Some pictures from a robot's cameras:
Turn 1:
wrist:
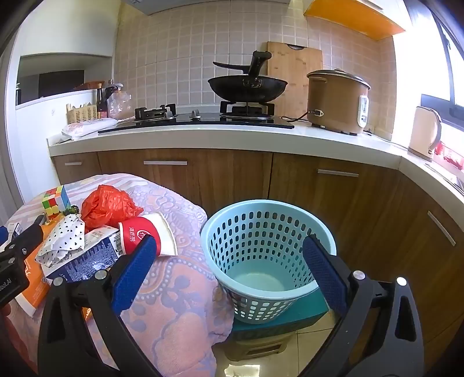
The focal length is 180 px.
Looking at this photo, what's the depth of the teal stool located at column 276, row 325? Approximately 0.355 meters.
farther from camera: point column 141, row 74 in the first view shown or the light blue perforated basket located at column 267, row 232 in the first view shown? Point column 141, row 74 in the first view shown.
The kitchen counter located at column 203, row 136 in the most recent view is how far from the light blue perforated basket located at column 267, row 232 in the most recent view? Approximately 0.304 meters.
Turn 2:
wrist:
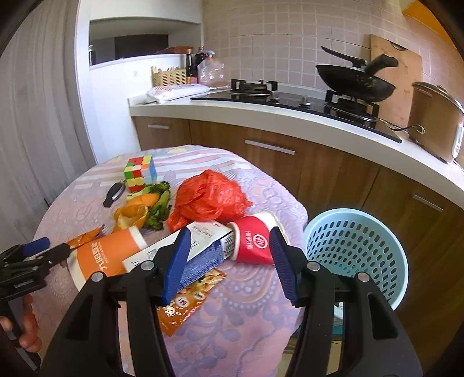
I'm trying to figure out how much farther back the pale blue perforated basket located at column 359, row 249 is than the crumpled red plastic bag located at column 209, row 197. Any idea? Approximately 0.125 meters.
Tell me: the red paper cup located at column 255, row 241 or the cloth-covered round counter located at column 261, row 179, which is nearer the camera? The red paper cup.
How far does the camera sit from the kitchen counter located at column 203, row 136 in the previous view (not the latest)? Approximately 0.436 meters.
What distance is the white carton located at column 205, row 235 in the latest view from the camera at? Approximately 0.206 meters.
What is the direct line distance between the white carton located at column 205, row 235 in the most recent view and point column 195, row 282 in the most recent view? Approximately 0.059 meters.
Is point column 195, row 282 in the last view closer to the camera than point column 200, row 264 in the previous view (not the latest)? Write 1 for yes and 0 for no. 1
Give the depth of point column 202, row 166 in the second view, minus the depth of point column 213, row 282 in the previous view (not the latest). 0.181 meters.
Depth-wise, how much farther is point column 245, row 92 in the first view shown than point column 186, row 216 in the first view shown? Approximately 0.223 meters.
